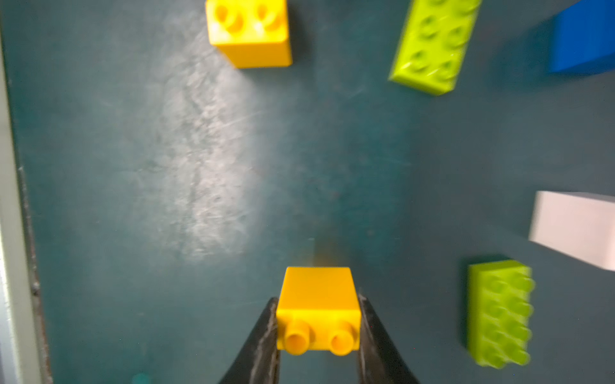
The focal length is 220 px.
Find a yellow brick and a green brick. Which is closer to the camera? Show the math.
Yellow brick: pixel (319, 311), depth ≈ 7.9 cm
Green brick: pixel (500, 283), depth ≈ 13.7 cm
Compare the depths: 7.9 < 13.7
Closer: yellow brick
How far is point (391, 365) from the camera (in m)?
0.06
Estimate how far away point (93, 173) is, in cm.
12.4
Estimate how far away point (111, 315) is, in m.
0.14
